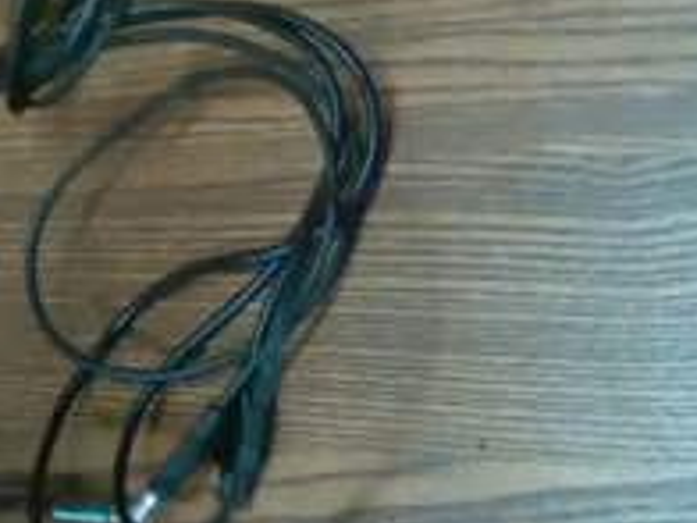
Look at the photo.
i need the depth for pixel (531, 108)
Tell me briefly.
Roughly 0.364 metres.
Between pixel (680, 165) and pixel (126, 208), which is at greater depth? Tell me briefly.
Pixel (126, 208), I'd say.
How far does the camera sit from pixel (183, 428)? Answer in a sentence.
Its depth is about 0.402 metres.
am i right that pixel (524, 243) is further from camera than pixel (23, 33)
no
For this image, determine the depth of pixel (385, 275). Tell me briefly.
Depth: 0.377 metres.
